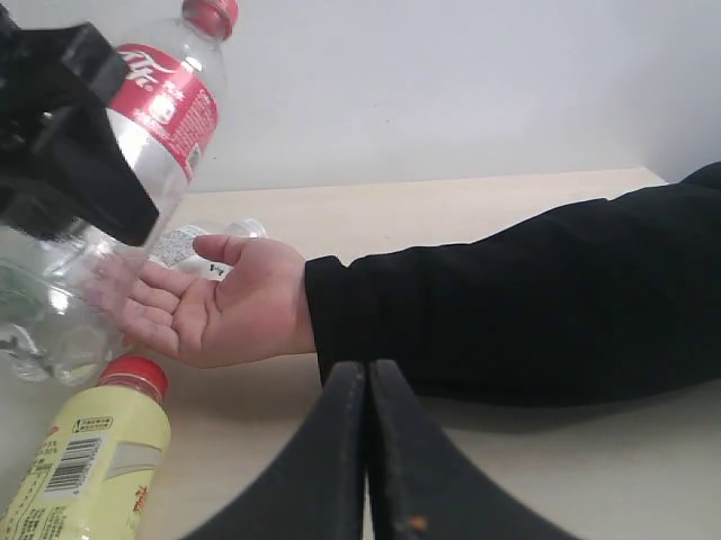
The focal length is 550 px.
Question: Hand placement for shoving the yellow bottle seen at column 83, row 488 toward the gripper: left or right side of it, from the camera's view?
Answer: left

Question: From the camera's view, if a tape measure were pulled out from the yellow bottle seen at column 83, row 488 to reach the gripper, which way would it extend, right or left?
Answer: right

